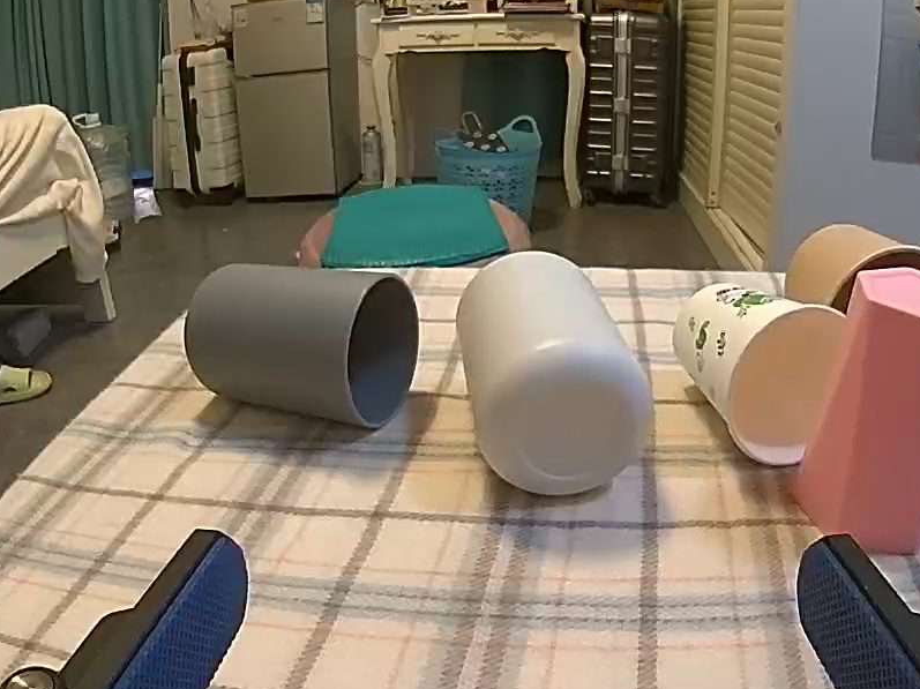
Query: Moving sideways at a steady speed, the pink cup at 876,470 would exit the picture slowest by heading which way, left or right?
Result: left
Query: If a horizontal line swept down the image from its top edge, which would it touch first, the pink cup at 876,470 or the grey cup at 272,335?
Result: the grey cup
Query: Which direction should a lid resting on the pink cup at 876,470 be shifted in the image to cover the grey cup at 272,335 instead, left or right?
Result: left
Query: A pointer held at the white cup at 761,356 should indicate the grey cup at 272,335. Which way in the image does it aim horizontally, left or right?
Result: left
